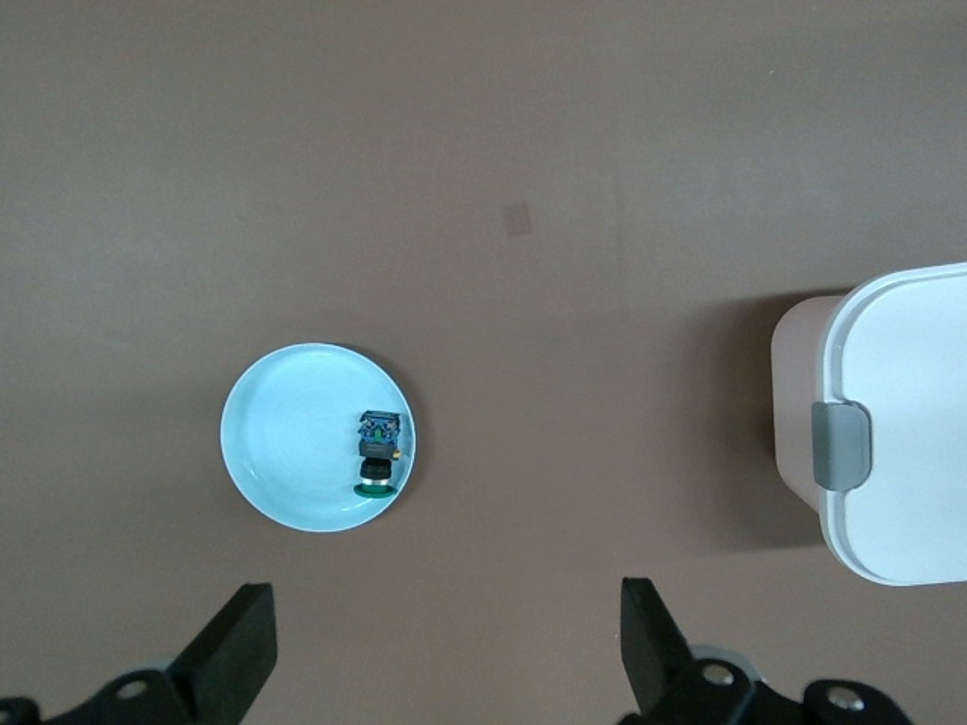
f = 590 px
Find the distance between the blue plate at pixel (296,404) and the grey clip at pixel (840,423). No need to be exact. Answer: 0.46 m.
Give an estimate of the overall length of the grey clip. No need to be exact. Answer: 0.06 m.
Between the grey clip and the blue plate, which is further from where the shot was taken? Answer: The blue plate.
